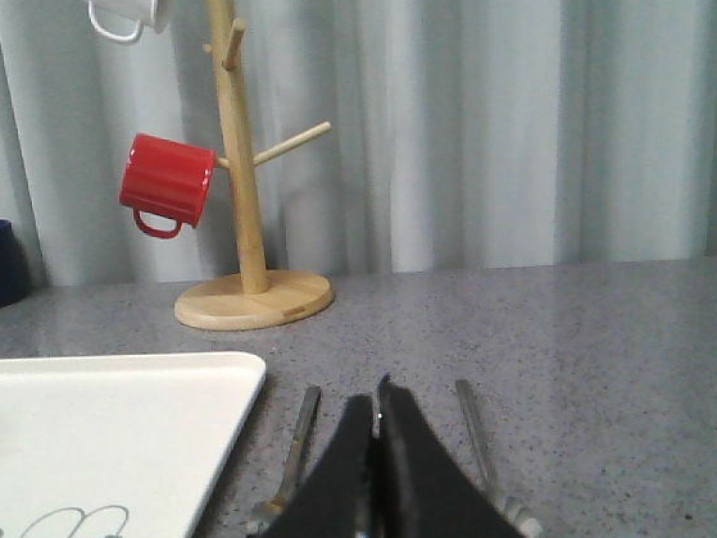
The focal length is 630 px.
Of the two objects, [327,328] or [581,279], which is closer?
[327,328]

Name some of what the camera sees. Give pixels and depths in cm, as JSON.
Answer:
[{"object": "utensils", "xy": [298, 442], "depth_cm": 35.9}]

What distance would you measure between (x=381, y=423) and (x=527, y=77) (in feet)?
1.951

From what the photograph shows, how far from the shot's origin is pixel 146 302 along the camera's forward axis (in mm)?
633

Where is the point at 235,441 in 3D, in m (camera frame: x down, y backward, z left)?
(0.097, -0.357, 0.069)

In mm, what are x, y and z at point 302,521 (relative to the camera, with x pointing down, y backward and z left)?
(29, -74, 7)

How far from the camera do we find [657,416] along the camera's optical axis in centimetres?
37.1

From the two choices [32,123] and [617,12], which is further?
[32,123]

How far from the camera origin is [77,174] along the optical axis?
695mm

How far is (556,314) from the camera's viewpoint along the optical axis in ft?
1.762

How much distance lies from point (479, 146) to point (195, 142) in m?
0.296

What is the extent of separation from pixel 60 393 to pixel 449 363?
0.896 feet

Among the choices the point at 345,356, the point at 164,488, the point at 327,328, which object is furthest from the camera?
the point at 327,328

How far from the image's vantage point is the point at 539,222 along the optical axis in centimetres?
67.2

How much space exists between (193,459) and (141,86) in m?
0.438

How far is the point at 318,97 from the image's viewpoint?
0.646m

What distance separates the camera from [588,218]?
68.2 centimetres

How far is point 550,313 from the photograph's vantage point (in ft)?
1.776
